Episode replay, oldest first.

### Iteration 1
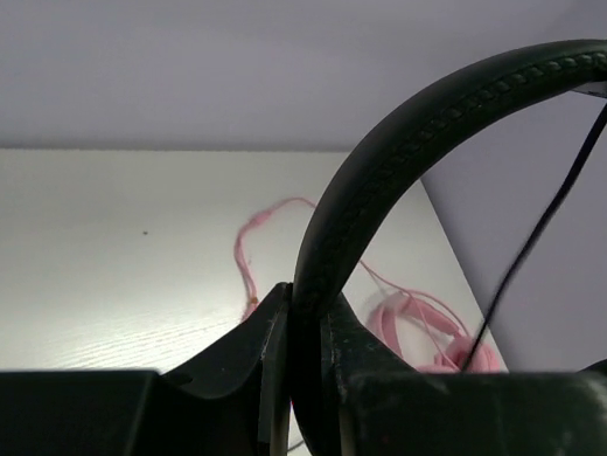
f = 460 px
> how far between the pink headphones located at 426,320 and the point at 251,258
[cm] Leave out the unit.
31.7
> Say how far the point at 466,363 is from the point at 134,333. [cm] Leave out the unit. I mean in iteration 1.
47.8
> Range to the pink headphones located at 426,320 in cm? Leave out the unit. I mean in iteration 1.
75.8

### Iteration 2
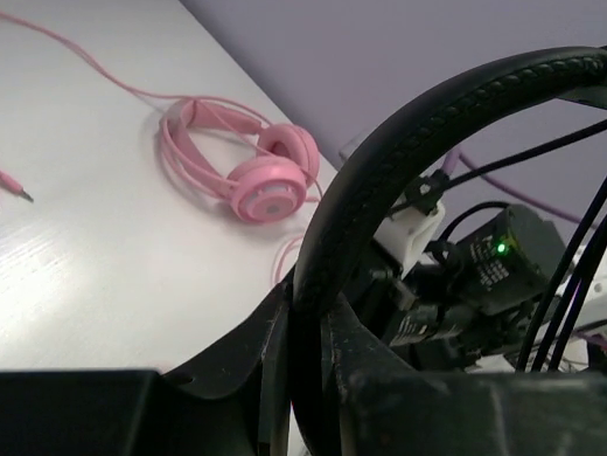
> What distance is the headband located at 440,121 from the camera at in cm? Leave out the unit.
10.1
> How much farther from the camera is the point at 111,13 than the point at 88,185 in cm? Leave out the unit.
16.5
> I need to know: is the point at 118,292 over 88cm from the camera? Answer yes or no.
No
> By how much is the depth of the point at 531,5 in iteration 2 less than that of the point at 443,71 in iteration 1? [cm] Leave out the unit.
15.3

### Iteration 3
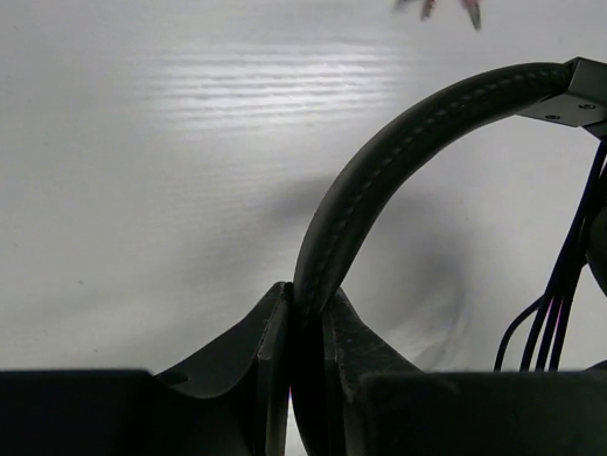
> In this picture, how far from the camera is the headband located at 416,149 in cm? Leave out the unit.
11.6

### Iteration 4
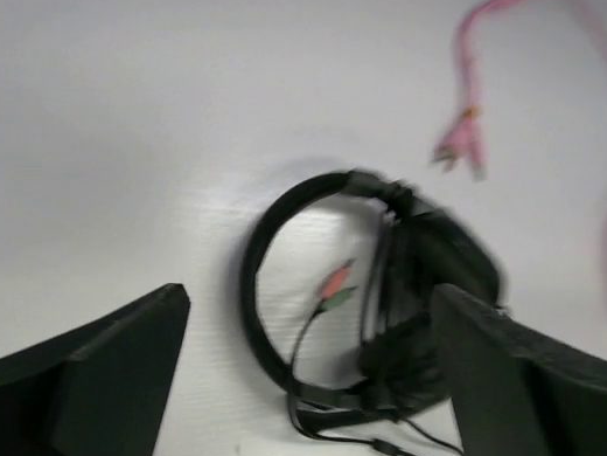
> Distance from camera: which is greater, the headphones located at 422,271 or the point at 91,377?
headphones located at 422,271
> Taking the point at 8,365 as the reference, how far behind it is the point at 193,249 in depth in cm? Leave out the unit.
22.3
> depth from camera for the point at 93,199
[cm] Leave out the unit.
29.4
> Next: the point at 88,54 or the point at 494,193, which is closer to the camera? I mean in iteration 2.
point at 88,54
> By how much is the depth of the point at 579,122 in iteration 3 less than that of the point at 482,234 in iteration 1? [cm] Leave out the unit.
74.1
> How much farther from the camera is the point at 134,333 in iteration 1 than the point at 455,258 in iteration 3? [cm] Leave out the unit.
29.5
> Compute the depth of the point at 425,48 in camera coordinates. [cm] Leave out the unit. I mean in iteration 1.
68.6
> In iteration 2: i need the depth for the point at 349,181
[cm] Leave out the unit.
10.7
